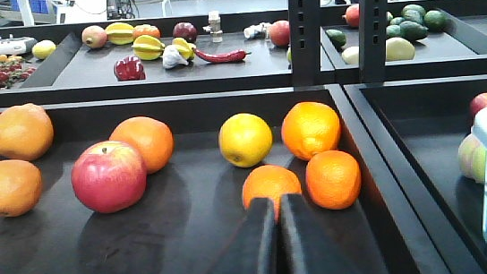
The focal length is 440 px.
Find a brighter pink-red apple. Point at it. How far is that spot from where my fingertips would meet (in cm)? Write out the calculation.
Where the fingertips would meet: at (277, 225), depth ≈ 12.0 cm
Brighter pink-red apple: at (108, 173), depth ≈ 56.7 cm
Ahead = object depth - fingertip depth = 56.7 - 12.0 = 44.7 cm
Right of the fingertips ≈ -21.4 cm
Down from the fingertips ≈ 4.5 cm
Distance = √(ahead² + right² + down²) = √(44.7² + (-21.4)² + 4.5²) = 49.8 cm
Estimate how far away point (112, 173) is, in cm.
56.9
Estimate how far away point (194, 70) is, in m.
1.198
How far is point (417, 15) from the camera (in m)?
1.436
